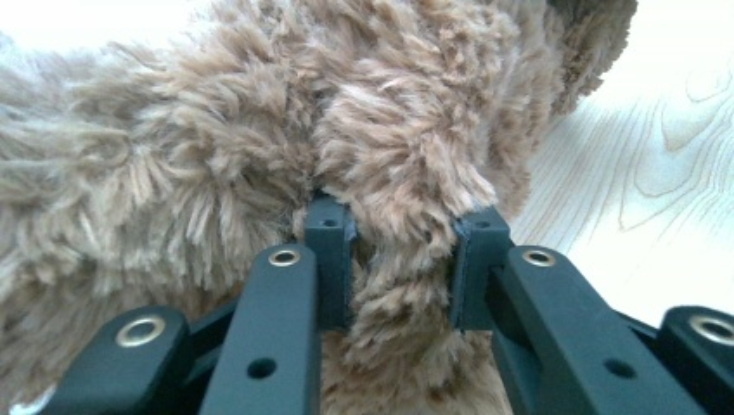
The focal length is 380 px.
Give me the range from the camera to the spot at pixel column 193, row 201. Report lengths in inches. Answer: 3.2
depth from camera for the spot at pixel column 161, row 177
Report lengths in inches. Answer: 3.1
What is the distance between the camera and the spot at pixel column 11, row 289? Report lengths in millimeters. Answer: 73
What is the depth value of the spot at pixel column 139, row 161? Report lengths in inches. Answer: 3.1
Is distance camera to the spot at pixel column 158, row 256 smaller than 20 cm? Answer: Yes.
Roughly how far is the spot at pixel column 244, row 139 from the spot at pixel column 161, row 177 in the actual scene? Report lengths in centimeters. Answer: 1.9
